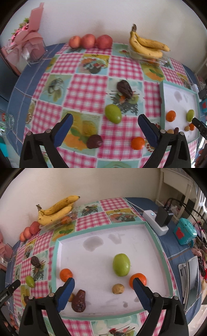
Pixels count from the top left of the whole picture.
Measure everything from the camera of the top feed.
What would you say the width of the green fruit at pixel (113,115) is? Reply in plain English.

Width-wise, the green fruit at pixel (113,115) comes in at 3.6 cm.

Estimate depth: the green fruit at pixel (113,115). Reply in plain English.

From the viewpoint of this photo, the green fruit at pixel (113,115) is 17.4 cm away.

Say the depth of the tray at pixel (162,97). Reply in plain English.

The distance between the lens and the tray at pixel (162,97) is 19.7 cm.

